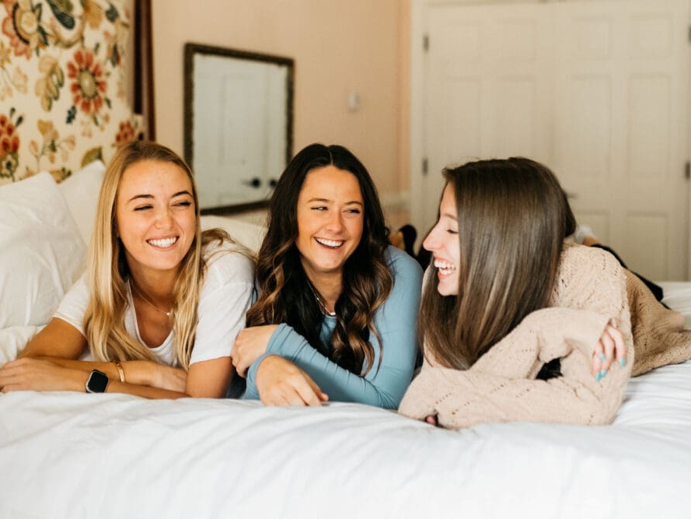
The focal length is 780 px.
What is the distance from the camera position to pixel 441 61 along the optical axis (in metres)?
4.67

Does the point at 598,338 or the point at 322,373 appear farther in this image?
the point at 322,373

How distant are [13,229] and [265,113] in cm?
185

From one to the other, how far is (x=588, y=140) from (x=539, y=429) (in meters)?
3.56

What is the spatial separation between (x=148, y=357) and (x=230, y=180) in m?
1.56

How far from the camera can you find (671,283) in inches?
111

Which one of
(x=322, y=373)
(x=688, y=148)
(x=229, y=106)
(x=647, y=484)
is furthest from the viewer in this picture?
(x=688, y=148)

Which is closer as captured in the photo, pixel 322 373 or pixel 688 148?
pixel 322 373

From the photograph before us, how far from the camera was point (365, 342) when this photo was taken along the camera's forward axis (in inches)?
69.6

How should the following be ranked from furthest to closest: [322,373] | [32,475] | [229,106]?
[229,106] → [322,373] → [32,475]

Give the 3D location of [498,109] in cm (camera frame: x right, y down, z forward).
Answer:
(91, -89, 464)

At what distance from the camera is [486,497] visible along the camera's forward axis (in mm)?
1182

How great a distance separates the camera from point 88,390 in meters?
1.66

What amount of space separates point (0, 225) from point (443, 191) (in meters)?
1.07

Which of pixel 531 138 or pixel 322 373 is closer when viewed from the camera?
pixel 322 373

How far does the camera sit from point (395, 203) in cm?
486

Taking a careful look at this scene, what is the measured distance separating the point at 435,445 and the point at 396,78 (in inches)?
155

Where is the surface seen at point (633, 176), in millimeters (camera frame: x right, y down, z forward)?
(1670, -481, 4507)

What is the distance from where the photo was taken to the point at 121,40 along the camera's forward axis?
8.66ft

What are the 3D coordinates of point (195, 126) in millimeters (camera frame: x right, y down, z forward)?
(-604, -535, 3135)

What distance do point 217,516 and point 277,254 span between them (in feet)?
2.34

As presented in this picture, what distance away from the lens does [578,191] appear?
15.0 ft

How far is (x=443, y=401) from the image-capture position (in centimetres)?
145
